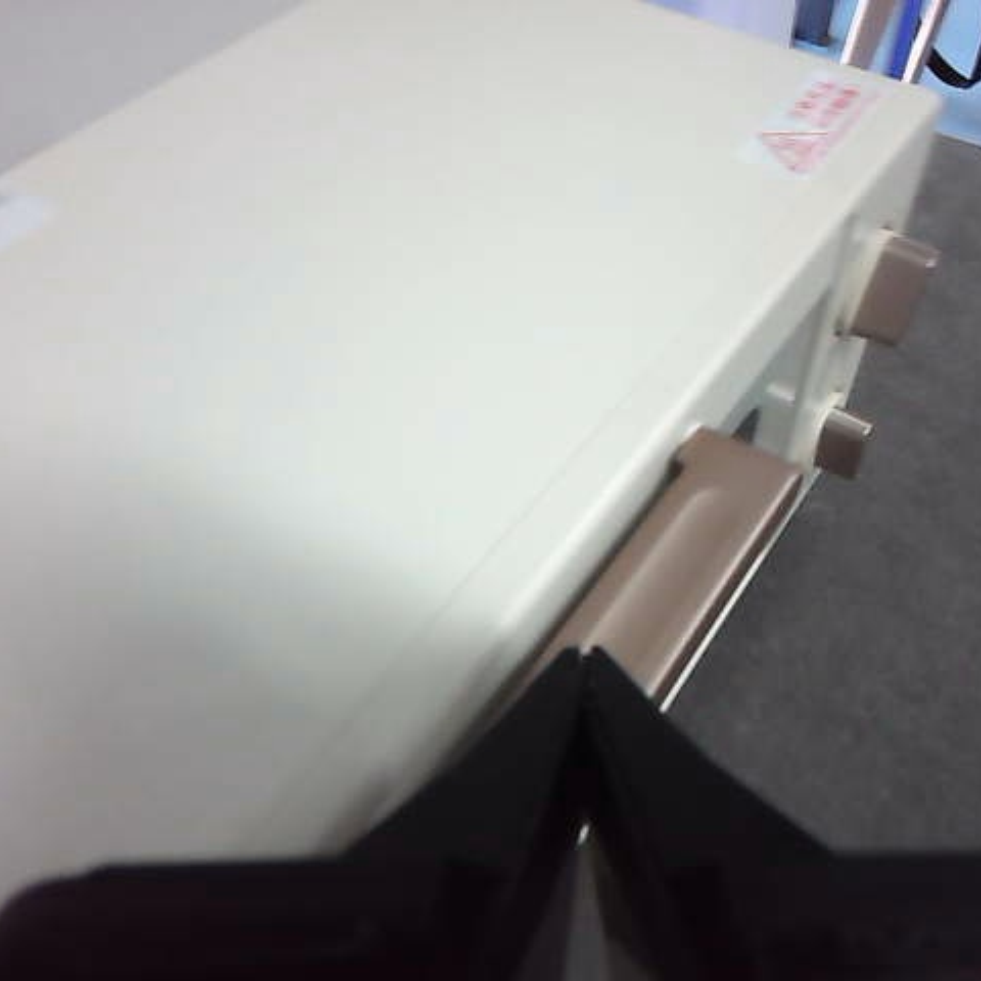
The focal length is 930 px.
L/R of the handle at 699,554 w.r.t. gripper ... Right
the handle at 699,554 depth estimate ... 7 inches
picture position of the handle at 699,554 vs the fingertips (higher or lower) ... Higher
